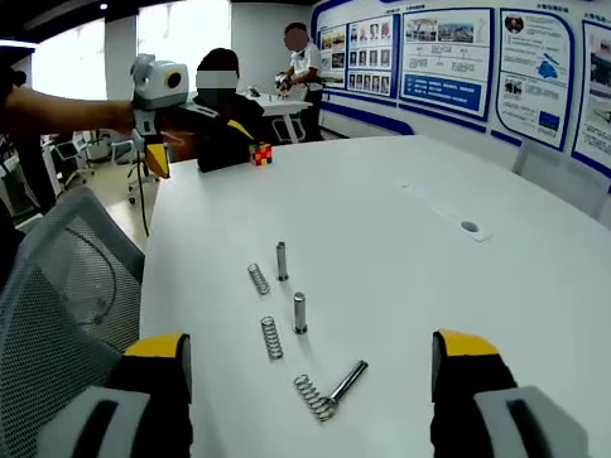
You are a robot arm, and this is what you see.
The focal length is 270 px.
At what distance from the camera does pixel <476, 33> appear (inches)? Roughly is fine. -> 58
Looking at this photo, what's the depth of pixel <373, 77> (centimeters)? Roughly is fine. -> 296
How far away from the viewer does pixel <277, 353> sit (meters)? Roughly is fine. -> 0.26
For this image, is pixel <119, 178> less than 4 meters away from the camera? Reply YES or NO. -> YES
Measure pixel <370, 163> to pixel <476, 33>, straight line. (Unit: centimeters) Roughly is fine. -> 205
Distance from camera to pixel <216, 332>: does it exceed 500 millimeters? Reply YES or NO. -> NO
